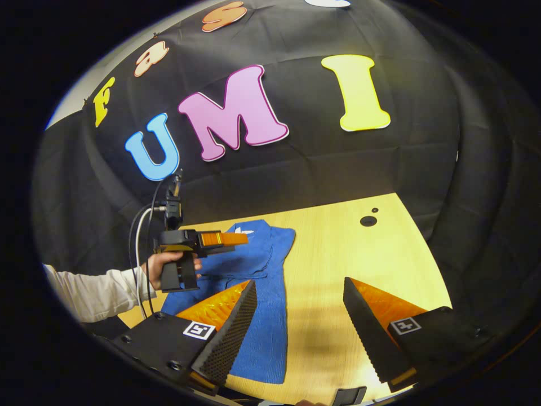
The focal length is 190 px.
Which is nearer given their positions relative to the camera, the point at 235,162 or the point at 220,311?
the point at 220,311

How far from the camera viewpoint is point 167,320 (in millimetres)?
67

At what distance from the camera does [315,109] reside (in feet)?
1.508

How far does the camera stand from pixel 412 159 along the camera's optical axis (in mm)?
461

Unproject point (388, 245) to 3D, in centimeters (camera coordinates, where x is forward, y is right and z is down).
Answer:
(39.5, 31.1, 12.8)

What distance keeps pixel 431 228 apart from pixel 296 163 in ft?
2.424

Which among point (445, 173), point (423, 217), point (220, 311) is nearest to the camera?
point (220, 311)

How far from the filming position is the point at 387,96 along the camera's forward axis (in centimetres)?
36.5

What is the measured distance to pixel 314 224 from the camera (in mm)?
607

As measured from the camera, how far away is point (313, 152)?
21.87 inches

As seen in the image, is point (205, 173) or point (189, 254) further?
point (205, 173)

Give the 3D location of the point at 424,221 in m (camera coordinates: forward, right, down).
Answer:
(0.598, 0.695, 0.095)

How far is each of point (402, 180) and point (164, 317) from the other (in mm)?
723

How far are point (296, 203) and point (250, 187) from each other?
196 mm

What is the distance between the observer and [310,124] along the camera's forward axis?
1.622ft

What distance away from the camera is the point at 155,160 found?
0.702 m

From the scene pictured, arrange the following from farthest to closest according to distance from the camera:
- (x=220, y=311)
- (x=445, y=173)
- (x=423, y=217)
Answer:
(x=423, y=217) → (x=445, y=173) → (x=220, y=311)

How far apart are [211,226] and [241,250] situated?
0.329 meters

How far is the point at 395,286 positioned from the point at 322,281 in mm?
177

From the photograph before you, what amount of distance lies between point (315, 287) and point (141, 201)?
106.2 centimetres

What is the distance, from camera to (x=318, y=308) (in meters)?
0.318

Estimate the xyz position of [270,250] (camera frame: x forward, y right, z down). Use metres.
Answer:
(0.550, -0.002, 0.167)

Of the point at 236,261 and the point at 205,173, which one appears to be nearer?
the point at 236,261
